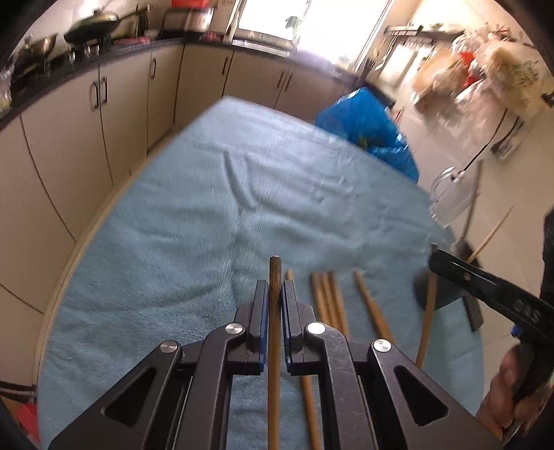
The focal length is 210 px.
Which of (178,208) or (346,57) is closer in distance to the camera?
(178,208)

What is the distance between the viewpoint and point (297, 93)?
3.785ft

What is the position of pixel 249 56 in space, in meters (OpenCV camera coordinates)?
(-0.160, -1.079, 0.972)

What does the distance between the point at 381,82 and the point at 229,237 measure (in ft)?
5.934

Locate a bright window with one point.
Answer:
[274, 20]

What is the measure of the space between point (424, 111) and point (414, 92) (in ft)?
0.362

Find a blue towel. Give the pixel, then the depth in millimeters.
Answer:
(194, 215), 217 millimeters

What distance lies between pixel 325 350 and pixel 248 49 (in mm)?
1456

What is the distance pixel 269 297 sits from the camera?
0.113m

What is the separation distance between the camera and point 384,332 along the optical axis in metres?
0.202

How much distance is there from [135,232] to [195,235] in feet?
0.212

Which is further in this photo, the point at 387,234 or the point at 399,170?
the point at 399,170

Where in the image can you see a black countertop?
(113,52)

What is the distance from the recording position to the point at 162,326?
0.143 meters

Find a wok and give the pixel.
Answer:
(91,25)

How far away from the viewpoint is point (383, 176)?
0.449 meters

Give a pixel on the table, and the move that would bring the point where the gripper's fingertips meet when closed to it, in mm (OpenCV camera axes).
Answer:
[173,243], offset (-98, -24, 59)

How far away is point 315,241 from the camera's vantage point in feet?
0.834

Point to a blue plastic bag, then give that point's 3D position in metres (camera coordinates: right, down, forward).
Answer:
(367, 128), at (0.348, -0.388, 0.680)

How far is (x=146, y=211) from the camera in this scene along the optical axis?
19.6cm

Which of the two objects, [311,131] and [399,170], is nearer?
[311,131]

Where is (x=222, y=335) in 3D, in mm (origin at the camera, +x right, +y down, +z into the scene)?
(-20, 40, 74)

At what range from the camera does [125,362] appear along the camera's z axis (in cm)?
11.2
